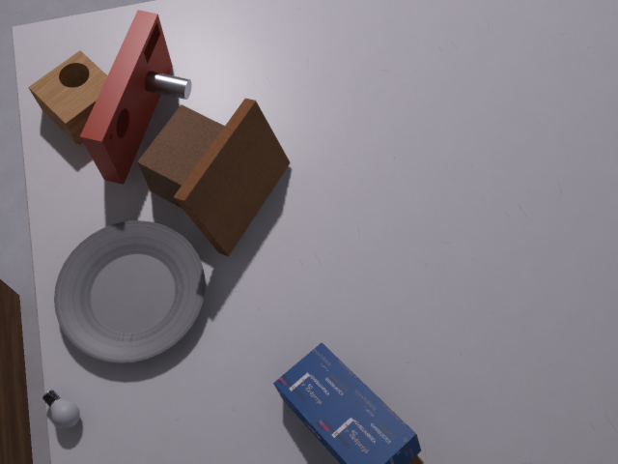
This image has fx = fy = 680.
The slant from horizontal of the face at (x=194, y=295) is 21°.
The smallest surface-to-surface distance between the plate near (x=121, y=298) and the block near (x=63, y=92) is 0.13 meters.
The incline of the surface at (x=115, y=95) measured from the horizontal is 1°.
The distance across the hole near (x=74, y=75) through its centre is 0.04 meters.
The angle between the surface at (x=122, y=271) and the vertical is 90°.
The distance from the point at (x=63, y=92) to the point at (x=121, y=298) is 0.27 meters.
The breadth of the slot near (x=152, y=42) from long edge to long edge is 0.02 meters.
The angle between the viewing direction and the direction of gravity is 24°.
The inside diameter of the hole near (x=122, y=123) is 0.04 meters.
